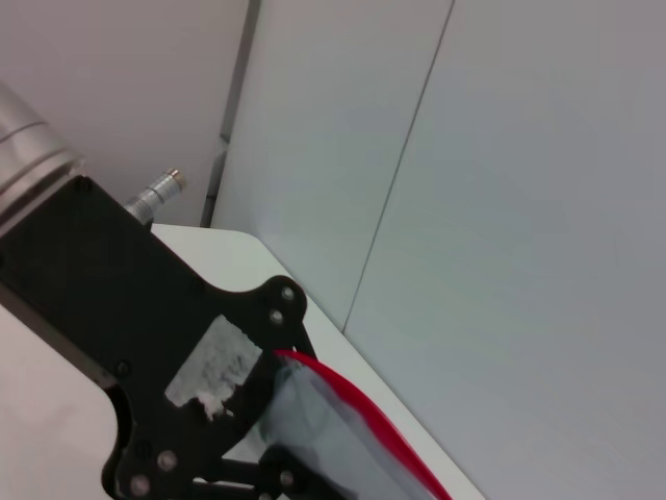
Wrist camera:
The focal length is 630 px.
Of the surface at 487,431 and the zipper seen at 359,411, the lower depth value goes to the zipper seen at 359,411.
Measured in 3D, the distance from the surface at 457,110 to the bag seen at 333,443 is 42.1 cm.
The surface at 457,110 lies at roughly 50.0 cm from the camera.
